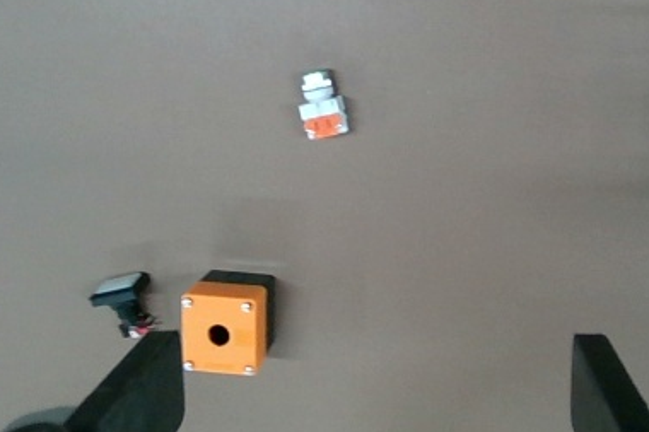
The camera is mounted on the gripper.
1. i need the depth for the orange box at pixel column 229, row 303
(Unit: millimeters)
Estimated at 617 mm.
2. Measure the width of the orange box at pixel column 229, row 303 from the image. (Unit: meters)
It's about 0.085 m across.
